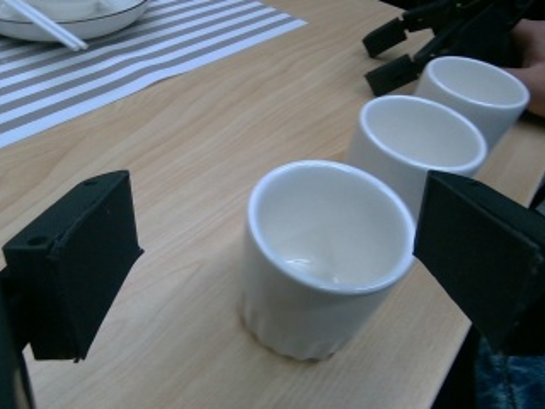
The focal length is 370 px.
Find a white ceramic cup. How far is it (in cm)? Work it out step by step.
Pixel: (329, 232)
Edge pixels: (319, 358), (336, 161)
Span in the image = √((336 − 319)² + (358 − 161)²) = 198 px
Real span ≈ 8.7 cm
Depth = focal length × real span ÷ span in the image = 370 × 8.7 ÷ 198 = 16.3 cm
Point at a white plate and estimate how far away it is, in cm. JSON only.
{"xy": [116, 16], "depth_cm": 32.8}
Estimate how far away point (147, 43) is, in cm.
36.5
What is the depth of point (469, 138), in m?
0.187
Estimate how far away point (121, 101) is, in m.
0.295
